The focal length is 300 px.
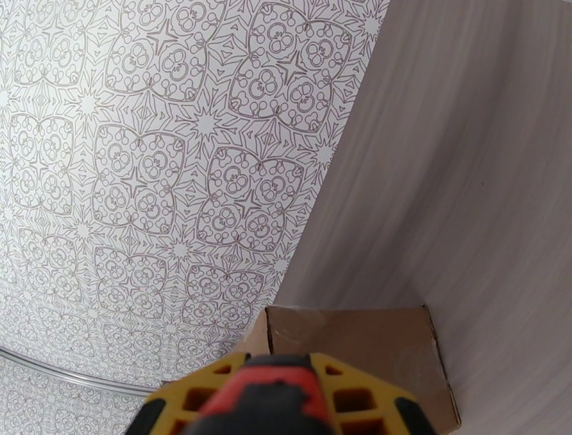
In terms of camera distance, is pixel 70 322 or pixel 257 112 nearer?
pixel 257 112

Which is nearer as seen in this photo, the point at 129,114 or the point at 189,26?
the point at 189,26

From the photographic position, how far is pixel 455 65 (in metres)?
0.240

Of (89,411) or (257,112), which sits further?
(89,411)

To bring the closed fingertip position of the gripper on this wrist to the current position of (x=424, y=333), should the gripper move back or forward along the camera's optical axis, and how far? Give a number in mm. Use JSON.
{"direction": "forward", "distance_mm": 141}

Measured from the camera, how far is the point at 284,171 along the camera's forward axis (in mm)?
514

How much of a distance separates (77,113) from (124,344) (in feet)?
1.932

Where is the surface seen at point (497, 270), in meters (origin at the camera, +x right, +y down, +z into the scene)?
(0.170, 0.041, 0.185)

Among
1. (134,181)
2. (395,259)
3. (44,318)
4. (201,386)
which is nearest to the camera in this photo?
(201,386)

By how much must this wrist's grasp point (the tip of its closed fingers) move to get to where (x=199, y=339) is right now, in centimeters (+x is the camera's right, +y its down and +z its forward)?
(-21.3, 25.6, 60.5)

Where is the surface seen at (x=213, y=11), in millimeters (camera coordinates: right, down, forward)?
(-103, -310, 354)

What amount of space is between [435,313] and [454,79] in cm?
23.5

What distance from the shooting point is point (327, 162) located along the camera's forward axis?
1.711ft

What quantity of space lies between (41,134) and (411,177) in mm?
583

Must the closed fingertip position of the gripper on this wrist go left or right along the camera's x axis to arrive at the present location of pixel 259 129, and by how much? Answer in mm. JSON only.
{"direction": "left", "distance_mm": 38}

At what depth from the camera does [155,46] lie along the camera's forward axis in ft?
1.196

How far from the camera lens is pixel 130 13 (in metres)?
0.323

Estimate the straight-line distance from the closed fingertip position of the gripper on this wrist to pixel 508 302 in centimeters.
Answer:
18.8

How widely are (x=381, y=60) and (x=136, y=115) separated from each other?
0.387 meters

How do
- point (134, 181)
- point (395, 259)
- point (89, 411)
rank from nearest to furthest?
point (395, 259), point (134, 181), point (89, 411)

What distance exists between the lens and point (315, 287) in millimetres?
472

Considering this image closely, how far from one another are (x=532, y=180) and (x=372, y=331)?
17.4cm

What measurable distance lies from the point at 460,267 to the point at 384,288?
10.9 centimetres

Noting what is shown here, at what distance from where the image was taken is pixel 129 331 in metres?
0.643

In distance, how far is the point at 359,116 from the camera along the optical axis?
426 mm

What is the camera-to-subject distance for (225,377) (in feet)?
0.241

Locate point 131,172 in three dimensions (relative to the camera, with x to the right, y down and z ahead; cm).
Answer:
(-25.6, -7.8, 45.9)
